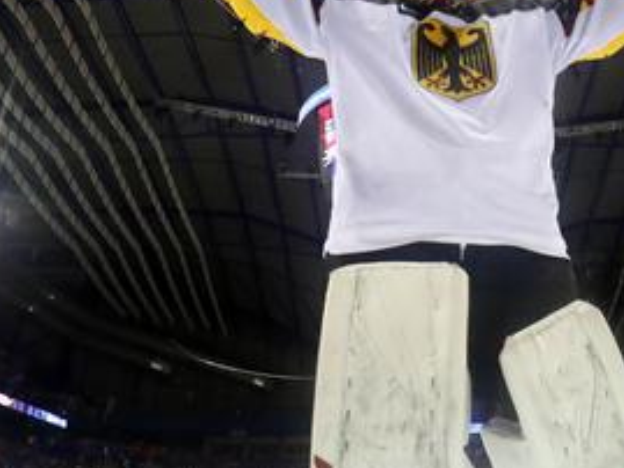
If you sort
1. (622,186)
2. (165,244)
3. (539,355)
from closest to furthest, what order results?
(539,355), (622,186), (165,244)

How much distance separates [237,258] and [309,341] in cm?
579

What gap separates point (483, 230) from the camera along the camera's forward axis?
1.66 m

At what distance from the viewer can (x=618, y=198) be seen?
1748 centimetres

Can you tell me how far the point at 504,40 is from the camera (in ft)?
6.02

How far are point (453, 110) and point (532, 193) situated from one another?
0.80 ft

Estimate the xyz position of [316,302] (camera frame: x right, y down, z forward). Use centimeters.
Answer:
(20, 189, 2298)

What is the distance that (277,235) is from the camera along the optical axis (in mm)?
20221

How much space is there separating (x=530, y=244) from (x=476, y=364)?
11.4 inches

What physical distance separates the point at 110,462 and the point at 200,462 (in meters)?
3.06

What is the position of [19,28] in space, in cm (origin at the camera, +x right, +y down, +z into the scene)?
(-409, -292, 1211)

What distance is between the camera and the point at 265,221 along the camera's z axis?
64.6 feet

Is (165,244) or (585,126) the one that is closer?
(585,126)

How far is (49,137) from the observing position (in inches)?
598

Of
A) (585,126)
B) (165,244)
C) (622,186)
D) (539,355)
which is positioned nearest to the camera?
(539,355)

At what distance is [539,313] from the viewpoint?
1.68 metres

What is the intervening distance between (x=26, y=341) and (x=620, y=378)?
2438 centimetres

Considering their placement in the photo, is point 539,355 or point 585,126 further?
point 585,126

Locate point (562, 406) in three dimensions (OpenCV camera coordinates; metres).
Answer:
(0.49, 0.33, 1.56)

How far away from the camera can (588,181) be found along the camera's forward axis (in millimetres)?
16772

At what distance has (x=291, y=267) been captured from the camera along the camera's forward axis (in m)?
21.7

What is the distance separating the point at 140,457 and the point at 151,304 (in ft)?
15.6
